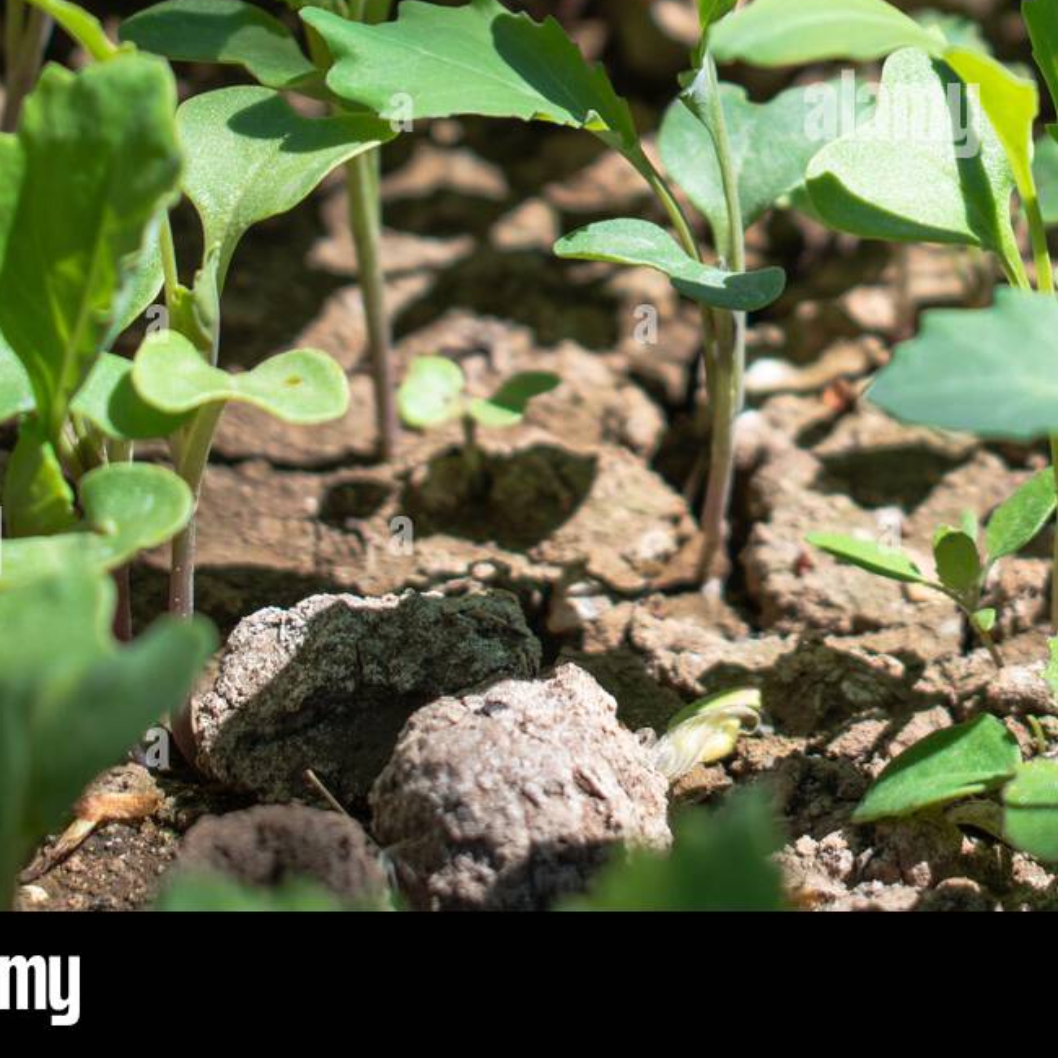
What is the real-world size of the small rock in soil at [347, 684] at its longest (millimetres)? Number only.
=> 28
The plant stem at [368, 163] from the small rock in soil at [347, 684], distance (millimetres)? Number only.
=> 50
